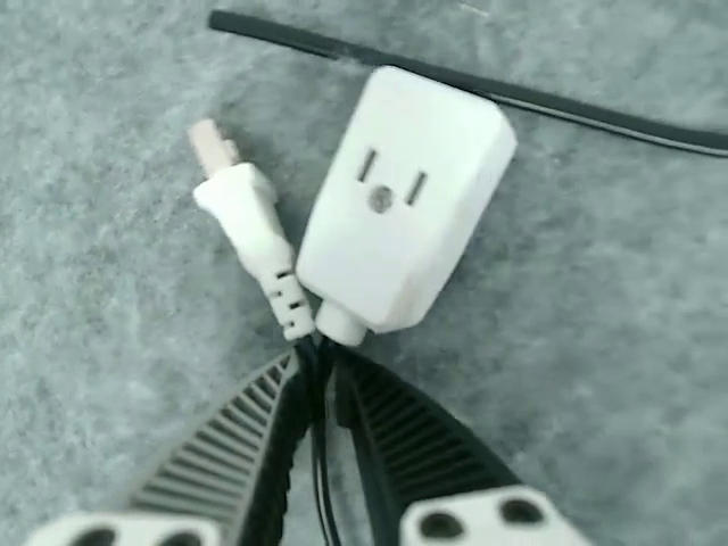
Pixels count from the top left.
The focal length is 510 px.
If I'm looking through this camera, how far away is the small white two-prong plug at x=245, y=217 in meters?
0.117
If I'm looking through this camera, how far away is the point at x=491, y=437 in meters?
0.124
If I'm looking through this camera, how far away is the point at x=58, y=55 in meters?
0.147
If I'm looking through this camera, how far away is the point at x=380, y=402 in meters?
0.103
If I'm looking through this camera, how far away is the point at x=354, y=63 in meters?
0.131
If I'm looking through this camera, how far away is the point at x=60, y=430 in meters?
0.143
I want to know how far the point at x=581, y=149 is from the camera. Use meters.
0.121
